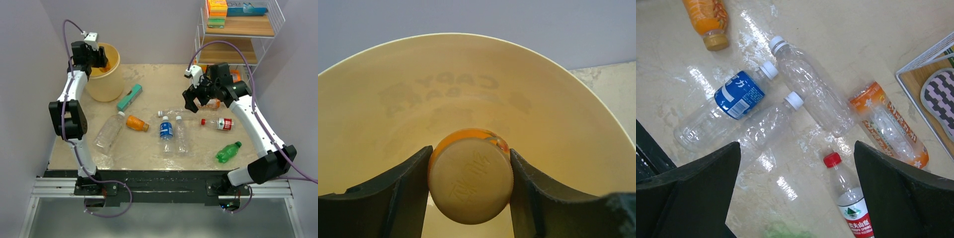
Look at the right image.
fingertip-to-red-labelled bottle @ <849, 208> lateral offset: 91 mm to the right
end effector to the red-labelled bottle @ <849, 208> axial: 20 mm
